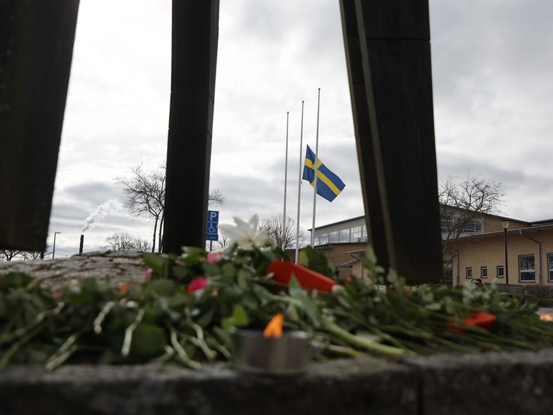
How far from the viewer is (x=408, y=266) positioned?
3.05m

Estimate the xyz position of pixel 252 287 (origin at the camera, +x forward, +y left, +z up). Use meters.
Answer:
(1.87, 0.09, -0.30)

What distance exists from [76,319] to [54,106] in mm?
1062

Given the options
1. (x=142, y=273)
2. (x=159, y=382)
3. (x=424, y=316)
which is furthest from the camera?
(x=142, y=273)

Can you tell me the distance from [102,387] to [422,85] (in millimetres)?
2782

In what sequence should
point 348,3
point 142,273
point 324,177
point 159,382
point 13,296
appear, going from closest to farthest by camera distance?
point 159,382 → point 13,296 → point 142,273 → point 348,3 → point 324,177

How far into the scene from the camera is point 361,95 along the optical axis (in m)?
4.71

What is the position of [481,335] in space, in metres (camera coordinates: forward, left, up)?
(1.90, -0.78, -0.49)

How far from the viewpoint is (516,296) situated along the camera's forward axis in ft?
17.2

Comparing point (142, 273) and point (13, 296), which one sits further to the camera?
point (142, 273)

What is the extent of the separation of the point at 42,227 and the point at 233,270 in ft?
2.57

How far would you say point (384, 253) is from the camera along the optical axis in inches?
166

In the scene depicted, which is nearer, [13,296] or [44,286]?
[13,296]

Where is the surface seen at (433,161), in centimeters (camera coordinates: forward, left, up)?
(314, -99, 29)

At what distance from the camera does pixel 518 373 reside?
4.81ft

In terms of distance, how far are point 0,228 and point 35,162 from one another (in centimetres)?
30

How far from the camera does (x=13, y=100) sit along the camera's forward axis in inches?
73.2

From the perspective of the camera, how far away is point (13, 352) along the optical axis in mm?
1214

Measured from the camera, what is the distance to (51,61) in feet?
6.84

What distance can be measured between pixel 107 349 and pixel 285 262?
45.3 inches

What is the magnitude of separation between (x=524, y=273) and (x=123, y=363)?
3165 centimetres

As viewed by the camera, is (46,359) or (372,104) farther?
(372,104)

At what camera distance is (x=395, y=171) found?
3.11 metres
